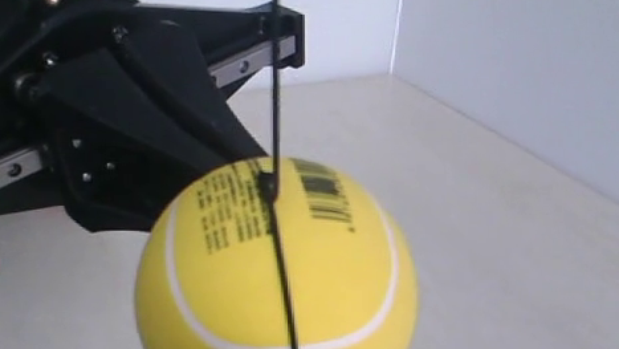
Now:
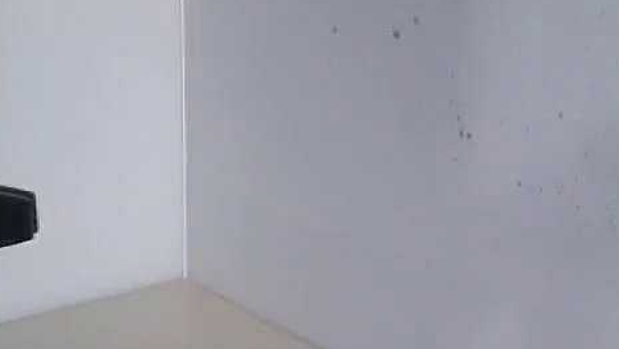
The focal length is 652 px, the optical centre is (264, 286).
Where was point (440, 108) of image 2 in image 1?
out of view
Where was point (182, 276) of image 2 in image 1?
[388, 71]
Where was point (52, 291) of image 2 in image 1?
hidden
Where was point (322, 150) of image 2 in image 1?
out of view
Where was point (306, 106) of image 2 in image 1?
out of view
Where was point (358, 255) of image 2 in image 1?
out of view
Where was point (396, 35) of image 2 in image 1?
out of view
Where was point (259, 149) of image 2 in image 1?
out of view
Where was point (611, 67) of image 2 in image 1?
out of view
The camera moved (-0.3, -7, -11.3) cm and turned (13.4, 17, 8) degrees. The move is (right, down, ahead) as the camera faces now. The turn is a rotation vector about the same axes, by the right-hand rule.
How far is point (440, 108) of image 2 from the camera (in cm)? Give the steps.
In image 1: out of view, so can't triangulate
Depth ≈ 71.9 cm
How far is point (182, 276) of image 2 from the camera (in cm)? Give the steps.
In image 1: (388, 71)
Lens distortion: small
Corrected for the turn = (388, 71) rotated by (-13.4, -17, -8) degrees = (172, 231)
Parallax in y = 231 - 276 = -45 px
Pixels from centre = 231 - 286 = -55 px
Depth = (focal length × move down - pixels from centre × move ahead) / parallax = (652 × (-7) - (-55) × (-11.3)) / (-45) = (-4564 - 621.5) / (-45) = -5185.5 / (-45) = 115.2 cm
